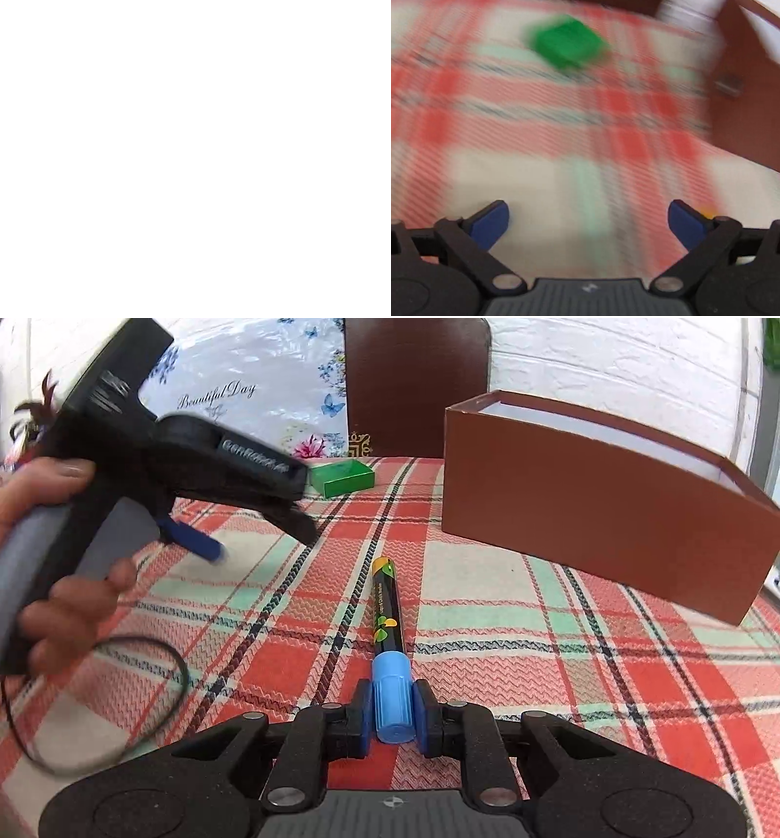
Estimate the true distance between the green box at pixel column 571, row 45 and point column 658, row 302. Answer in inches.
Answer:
9.3 in
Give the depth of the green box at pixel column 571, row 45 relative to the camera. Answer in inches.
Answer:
9.6 in
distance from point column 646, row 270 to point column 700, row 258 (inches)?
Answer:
3.7 in
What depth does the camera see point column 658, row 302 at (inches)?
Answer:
2.2 in
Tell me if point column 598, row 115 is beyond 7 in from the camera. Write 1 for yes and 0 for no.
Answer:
1
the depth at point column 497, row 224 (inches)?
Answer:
4.9 in
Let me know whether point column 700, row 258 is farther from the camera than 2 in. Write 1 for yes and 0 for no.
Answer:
1
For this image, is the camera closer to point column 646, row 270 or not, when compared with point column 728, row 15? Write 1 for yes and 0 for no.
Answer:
1
